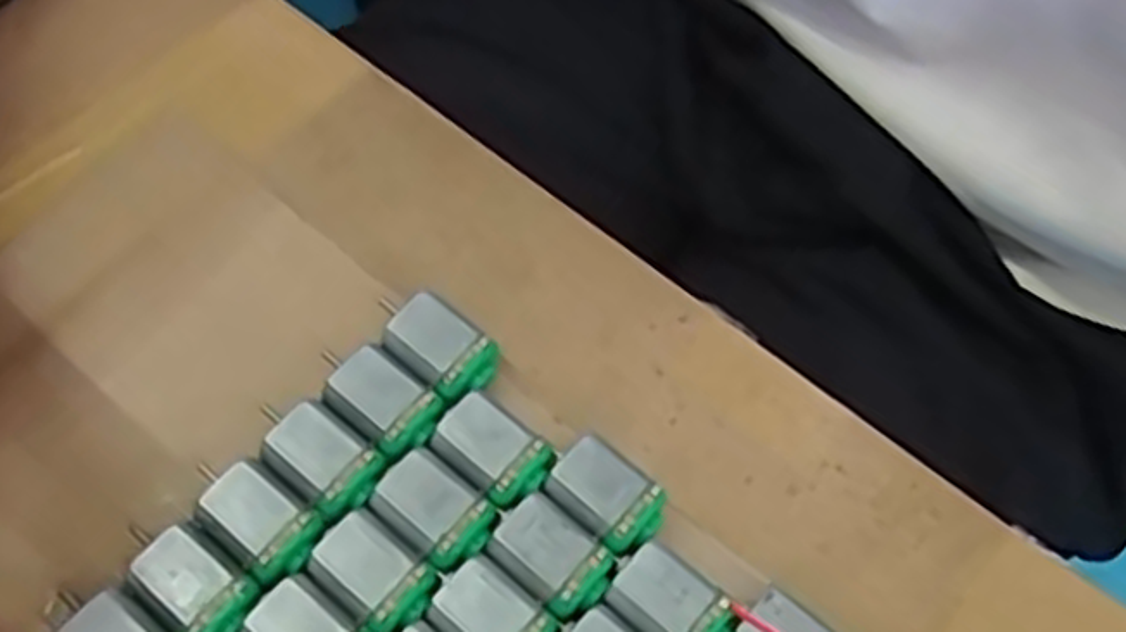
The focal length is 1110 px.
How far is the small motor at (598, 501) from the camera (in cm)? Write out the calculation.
Edge pixels: (561, 454), (653, 535)
Physical size ≈ 2.9 cm
Size in pixels = √((653 - 561)² + (535 - 454)²) = 123 px
Depth = focal length × physical size / size in pixels = 1110 × 2.9 / 123 = 26.2 cm
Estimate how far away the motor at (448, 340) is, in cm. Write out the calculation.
Edge pixels: (397, 310), (485, 385)
Physical size ≈ 2.9 cm
Size in pixels = √((485 - 397)² + (385 - 310)²) = 116 px
Depth = focal length × physical size / size in pixels = 1110 × 2.9 / 116 = 27.8 cm
